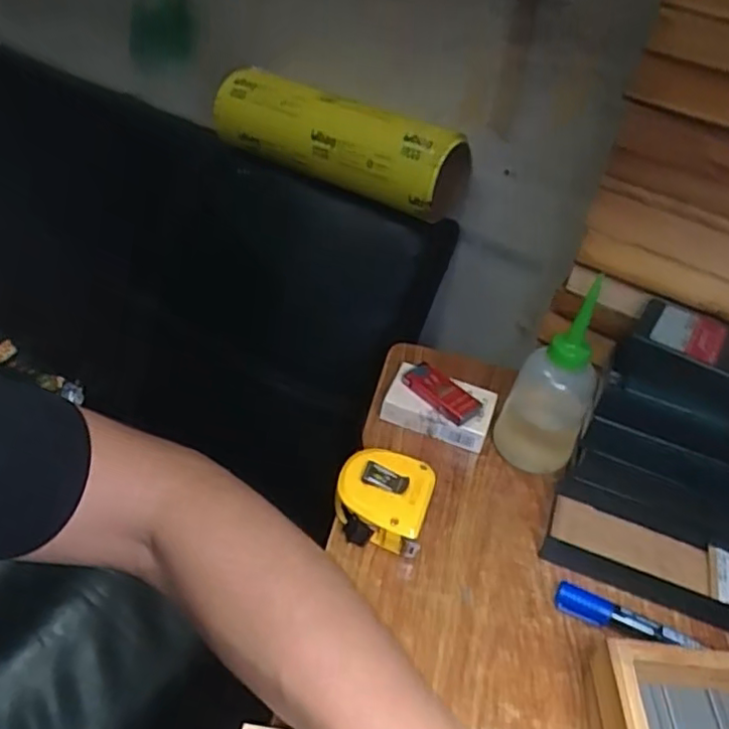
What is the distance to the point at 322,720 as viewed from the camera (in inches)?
11.16

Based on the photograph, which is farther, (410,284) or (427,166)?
(410,284)

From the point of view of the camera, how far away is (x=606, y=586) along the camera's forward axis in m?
0.45

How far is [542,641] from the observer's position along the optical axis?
416 mm

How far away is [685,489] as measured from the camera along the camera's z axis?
1.510 feet

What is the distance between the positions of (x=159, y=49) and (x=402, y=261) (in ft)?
1.71

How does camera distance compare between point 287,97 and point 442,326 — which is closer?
point 287,97

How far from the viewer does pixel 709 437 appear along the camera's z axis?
0.43 meters

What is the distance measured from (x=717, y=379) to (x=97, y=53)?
3.307ft

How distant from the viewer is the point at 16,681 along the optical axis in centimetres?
68.1

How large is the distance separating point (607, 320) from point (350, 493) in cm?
25.4

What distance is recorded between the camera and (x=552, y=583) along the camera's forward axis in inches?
17.63

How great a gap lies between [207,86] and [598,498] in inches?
30.89

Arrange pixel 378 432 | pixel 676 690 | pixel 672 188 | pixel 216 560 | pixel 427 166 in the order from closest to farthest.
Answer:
pixel 216 560, pixel 676 690, pixel 672 188, pixel 378 432, pixel 427 166

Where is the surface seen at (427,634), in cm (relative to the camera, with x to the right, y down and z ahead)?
(4.0, 17.4, 41.2)

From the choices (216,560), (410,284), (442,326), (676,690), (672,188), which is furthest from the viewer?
(442,326)

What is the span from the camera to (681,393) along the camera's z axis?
0.42 m

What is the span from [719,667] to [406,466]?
0.738ft

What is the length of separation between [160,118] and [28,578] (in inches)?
26.68

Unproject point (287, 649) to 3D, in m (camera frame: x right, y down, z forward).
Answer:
(-0.035, 0.130, 0.292)

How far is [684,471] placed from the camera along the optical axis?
1.485 feet

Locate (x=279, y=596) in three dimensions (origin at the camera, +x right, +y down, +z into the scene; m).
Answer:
(-0.040, 0.108, 0.300)

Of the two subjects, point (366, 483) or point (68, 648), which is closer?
point (366, 483)
